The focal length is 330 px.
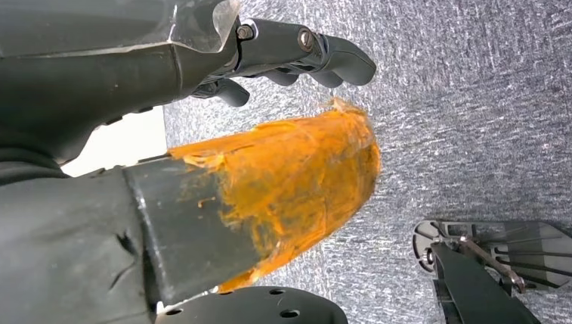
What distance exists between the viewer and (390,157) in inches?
28.05

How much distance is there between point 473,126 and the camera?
586 millimetres

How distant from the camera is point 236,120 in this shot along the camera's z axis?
1136 mm

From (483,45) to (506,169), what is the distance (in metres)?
0.22

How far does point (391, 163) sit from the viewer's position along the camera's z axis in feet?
2.33

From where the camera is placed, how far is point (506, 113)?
54.7 centimetres

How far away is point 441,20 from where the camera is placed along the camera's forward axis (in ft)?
2.04

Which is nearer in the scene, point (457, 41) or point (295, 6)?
point (457, 41)

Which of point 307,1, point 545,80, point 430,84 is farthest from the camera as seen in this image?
point 307,1

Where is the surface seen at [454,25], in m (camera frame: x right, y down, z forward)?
(0.311, -0.252, 0.605)

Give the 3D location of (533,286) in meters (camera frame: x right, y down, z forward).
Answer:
(0.393, 0.198, 0.509)

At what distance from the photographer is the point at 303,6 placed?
0.90m

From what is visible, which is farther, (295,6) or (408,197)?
(295,6)

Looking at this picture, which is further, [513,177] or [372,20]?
[372,20]

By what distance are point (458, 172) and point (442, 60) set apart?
0.22 m

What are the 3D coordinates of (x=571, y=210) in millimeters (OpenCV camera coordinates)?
(433, 73, 490)

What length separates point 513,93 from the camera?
1.769ft

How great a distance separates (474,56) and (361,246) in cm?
46.3

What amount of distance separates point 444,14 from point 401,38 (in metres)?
0.09

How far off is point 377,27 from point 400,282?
56.4cm

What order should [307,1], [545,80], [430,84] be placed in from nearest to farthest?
[545,80]
[430,84]
[307,1]

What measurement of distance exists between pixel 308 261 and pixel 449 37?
63.9 cm

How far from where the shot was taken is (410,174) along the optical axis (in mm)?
679
